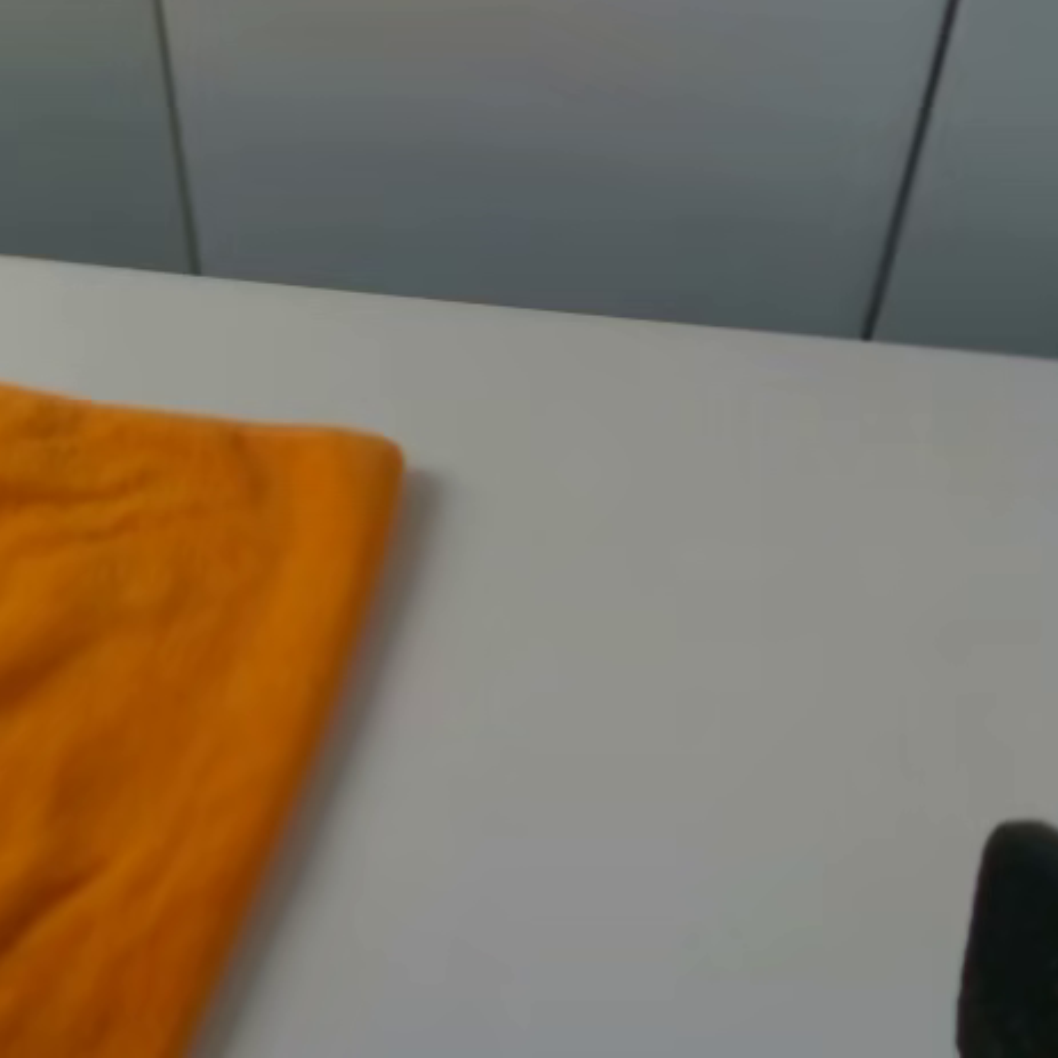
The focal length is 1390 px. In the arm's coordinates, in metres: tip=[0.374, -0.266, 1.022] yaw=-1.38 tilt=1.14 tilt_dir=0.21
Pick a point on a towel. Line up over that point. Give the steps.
Towel: at (10, 636)
Where the gripper would land: below the picture
Error right in the picture ≈ -0.130 m
Error up in the picture ≈ 0.236 m
Picture right, in the arm's axes = (cos(yaw), sin(yaw)) = (cos(-1.38), sin(-1.38)) = (0.190, -0.982)
Picture up, in the arm's axes = (-sin(yaw), cos(yaw)) = (0.982, 0.190)
Move = error right · picture right + error up · picture up = -0.130 · (0.190, -0.982) + 0.236 · (0.982, 0.190) = (0.207, 0.172) m
Target = tip + move = (0.374, -0.266) + (0.207, 0.172) = (0.581, -0.094) m
Distance to move = √(0.207² + 0.172²) = 0.269 m
Lined up already (within 0.02 m)? 0.269 ≥ 0.02, so no
